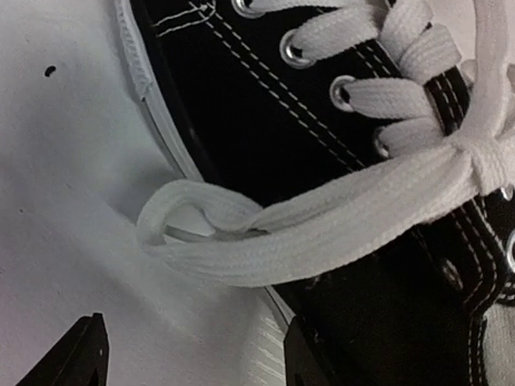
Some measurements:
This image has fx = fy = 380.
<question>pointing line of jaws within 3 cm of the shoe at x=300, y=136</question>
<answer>nope</answer>
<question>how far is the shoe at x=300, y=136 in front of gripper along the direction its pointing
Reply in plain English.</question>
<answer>Ignoring sideways offset, the shoe at x=300, y=136 is ahead of the fingertips along the tool axis by 1.7 cm.</answer>
